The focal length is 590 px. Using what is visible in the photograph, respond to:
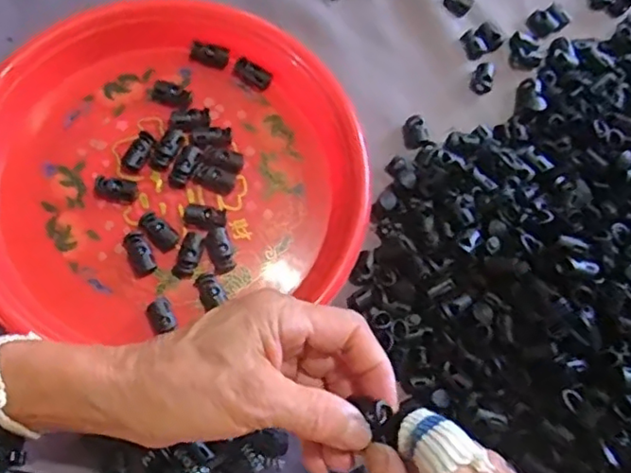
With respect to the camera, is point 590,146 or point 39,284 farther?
point 590,146

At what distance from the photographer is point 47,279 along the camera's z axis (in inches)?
13.97

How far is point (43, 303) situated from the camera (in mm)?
351

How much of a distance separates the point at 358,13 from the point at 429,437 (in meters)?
0.330

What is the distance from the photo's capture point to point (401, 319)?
14.65 inches

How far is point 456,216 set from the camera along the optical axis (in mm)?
387

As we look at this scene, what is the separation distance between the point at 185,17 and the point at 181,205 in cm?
13.6

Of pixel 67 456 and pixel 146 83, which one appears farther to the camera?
pixel 146 83

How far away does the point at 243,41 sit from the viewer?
422mm

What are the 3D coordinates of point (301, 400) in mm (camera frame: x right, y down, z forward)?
(-6, 67, 239)

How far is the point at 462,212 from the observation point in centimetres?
38.2

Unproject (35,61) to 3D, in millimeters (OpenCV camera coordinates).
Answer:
(-187, -117, 380)

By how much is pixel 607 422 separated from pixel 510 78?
246mm

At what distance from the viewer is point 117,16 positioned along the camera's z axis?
0.400m

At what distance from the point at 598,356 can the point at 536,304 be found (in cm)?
4.2

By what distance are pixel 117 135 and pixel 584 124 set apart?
1.030ft

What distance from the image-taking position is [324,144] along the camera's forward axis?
407 mm

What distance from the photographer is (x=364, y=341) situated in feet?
0.858

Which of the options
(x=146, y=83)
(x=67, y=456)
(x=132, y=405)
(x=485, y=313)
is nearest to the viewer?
(x=132, y=405)

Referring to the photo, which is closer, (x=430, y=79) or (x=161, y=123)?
(x=161, y=123)

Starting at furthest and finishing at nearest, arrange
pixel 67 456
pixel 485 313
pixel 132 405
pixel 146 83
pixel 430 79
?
pixel 430 79 → pixel 146 83 → pixel 485 313 → pixel 67 456 → pixel 132 405

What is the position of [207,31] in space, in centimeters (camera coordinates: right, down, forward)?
(-7.7, -14.5, 41.9)

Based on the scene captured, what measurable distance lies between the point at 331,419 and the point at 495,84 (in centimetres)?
30.3
